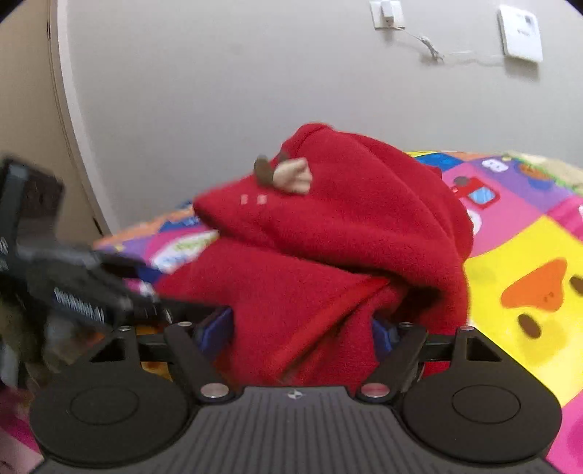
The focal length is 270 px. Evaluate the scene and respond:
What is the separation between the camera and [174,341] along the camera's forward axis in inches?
3.06

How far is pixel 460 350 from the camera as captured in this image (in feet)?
0.23

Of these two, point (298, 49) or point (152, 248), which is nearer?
point (152, 248)

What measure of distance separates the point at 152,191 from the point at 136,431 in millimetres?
1260

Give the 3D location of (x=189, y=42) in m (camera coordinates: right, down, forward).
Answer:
(-0.369, -0.722, 0.679)

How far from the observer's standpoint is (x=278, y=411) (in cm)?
5.3

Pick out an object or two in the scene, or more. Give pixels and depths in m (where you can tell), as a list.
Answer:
- bright patchwork play mat (528,255): 0.222 m
- socket (386,14)
- white box (521,32)

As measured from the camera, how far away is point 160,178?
103.9 centimetres

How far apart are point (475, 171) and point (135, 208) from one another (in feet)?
4.54

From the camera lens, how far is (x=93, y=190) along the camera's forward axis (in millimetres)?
1186

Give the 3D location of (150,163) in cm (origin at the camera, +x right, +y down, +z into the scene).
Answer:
(-63.1, -37.6, 101.0)

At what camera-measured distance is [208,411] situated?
0.165 ft

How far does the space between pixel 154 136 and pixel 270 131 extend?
0.51m

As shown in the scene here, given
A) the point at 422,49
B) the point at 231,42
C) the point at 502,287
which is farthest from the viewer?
the point at 231,42

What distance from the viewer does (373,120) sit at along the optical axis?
707 millimetres

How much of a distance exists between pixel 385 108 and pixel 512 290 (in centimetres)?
65.4

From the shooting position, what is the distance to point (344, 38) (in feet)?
1.93

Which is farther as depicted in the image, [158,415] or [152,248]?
[152,248]
